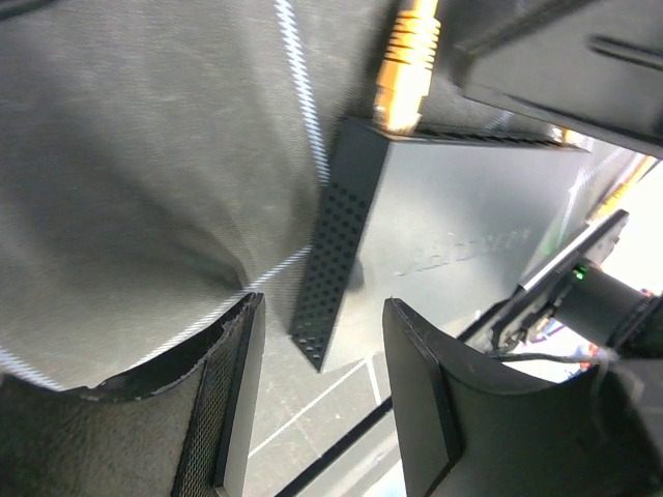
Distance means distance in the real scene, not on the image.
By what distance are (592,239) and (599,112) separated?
31.1cm

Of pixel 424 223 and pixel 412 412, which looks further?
pixel 424 223

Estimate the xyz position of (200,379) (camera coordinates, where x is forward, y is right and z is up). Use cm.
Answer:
(7.3, -2.4, -2.3)

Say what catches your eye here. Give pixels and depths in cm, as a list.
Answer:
- plug (404, 62): 12.4 cm

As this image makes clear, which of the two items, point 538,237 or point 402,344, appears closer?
point 402,344

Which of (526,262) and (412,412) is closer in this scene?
(412,412)

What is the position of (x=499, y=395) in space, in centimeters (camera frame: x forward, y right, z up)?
(4.9, 2.0, -1.7)

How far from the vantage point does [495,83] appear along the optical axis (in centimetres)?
12.4

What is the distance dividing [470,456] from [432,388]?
1.8 centimetres

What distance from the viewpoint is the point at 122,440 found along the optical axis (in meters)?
0.051

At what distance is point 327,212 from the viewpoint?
0.149 m

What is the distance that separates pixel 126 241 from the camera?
11.3 centimetres

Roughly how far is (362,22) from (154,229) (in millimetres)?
86

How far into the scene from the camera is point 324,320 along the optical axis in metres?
0.160

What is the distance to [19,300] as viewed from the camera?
0.103 m

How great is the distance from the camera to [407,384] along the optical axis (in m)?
0.103

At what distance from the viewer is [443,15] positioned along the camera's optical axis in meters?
0.138

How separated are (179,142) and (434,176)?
8.5 centimetres
